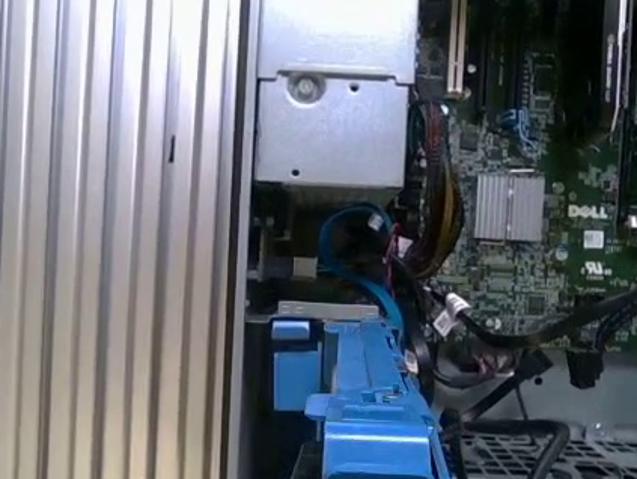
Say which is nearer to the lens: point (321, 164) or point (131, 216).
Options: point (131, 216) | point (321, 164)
point (321, 164)
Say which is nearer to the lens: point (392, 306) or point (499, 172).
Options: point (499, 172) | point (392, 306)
point (392, 306)
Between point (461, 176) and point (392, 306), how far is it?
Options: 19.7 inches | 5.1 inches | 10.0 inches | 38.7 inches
5.1 inches
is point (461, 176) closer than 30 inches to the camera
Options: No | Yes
Yes
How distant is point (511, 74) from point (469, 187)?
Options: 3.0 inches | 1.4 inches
3.0 inches
